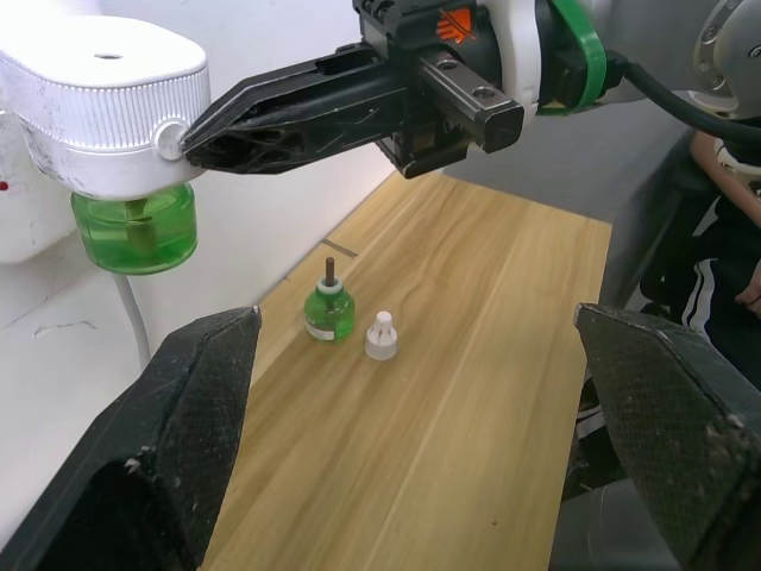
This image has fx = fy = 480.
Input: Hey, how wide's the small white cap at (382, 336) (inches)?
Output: 1.0 inches
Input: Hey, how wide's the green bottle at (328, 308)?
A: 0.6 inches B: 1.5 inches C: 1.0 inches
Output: B: 1.5 inches
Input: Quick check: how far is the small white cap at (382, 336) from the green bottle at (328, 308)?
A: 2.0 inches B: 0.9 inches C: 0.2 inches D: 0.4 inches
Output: A: 2.0 inches
